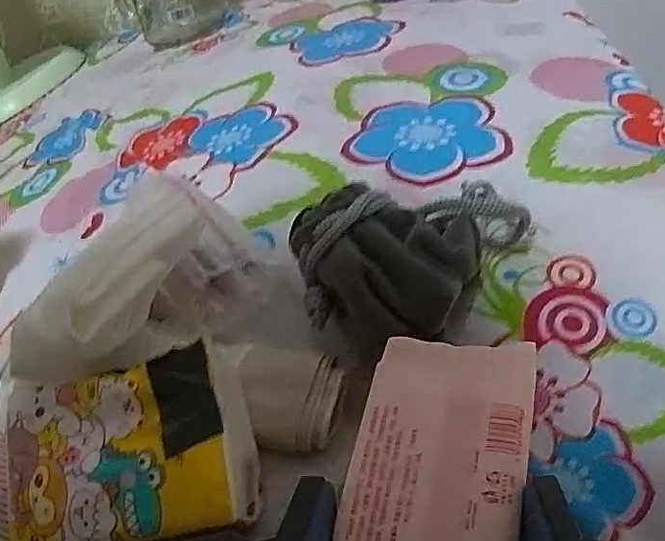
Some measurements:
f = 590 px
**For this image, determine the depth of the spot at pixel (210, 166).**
310 millimetres

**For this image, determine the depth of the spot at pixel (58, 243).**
298 millimetres

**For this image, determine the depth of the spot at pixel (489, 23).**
392 millimetres

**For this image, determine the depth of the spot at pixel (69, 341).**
156 millimetres

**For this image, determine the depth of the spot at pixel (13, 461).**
153 millimetres

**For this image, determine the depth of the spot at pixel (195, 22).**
506 millimetres

